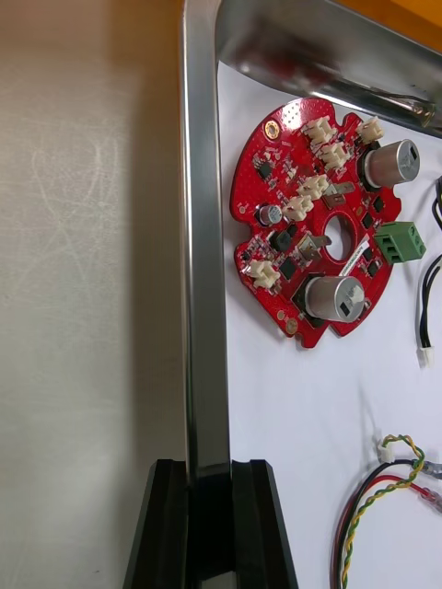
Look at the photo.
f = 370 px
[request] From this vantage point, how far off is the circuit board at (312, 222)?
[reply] 5.9 inches.
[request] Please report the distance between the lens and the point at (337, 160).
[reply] 6.0 inches.
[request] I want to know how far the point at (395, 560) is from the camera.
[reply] 6.8 inches.
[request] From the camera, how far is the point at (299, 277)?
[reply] 5.8 inches.
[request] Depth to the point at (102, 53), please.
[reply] 5.1 inches.
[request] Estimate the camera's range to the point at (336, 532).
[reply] 6.3 inches.
